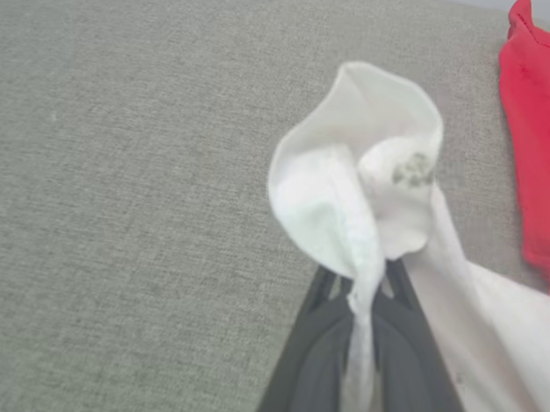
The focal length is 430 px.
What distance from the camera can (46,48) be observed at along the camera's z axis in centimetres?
26.8

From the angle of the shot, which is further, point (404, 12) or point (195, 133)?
point (404, 12)

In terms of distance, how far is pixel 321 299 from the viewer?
0.078 metres

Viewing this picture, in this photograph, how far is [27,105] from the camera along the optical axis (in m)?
0.233

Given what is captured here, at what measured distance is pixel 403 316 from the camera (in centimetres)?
7.1

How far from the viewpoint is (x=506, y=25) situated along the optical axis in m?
0.301

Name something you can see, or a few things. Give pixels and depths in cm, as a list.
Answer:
- sleeve (363,172): 8.2 cm

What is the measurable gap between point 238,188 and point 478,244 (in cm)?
10.4

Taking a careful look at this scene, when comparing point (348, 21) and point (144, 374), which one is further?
point (348, 21)

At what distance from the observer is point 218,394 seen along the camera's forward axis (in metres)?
0.141

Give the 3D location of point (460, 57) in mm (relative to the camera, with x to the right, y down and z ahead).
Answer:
(118, -98, 262)

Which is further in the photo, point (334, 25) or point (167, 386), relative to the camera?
point (334, 25)

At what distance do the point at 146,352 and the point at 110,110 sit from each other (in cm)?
12.6

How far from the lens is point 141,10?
300mm

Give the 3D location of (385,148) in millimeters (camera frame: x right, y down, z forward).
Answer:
(21, -11, 82)

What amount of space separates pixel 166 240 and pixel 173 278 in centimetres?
1.7

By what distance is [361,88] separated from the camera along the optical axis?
82 millimetres

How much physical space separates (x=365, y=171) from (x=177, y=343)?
0.100m
